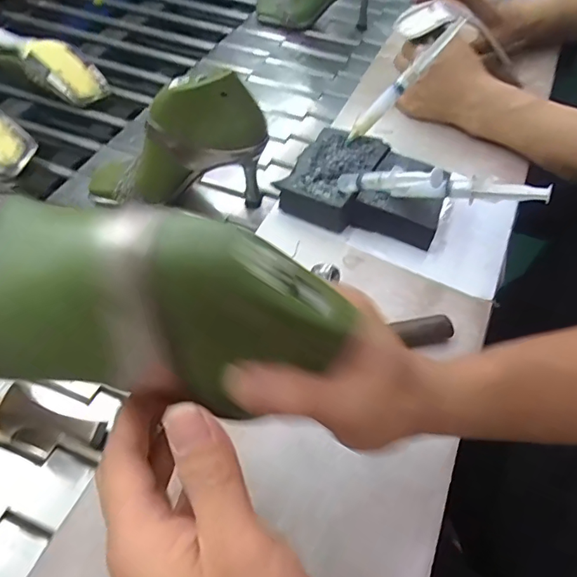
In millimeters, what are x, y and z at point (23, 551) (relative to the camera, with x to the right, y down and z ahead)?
(-209, 210, 358)

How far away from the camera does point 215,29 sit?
953 mm

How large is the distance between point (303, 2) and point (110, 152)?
1.508 feet

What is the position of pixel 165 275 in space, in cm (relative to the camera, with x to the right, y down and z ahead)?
(-4.7, -0.4, 18.9)

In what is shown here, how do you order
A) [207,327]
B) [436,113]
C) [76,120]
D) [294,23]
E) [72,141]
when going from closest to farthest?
[207,327] → [436,113] → [72,141] → [76,120] → [294,23]

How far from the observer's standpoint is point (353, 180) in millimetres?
486

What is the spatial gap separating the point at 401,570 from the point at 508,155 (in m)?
0.506

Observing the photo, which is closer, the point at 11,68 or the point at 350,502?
the point at 350,502

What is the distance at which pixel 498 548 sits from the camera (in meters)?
0.448

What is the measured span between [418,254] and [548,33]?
50.9 cm

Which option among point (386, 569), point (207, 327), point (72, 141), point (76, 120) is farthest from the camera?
point (76, 120)

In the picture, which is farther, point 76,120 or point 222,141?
point 76,120

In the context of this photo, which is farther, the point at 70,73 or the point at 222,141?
the point at 70,73

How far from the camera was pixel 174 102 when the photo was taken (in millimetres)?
514

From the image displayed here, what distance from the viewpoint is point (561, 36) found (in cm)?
78.0

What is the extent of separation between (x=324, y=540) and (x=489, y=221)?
1.229ft

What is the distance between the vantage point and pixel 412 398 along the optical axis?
9.36 inches

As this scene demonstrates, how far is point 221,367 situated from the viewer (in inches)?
8.21

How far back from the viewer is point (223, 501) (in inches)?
6.63

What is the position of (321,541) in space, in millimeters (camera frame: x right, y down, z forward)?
(24, 182, 312)

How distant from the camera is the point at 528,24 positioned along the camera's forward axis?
2.419ft

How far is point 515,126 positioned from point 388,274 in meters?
0.266
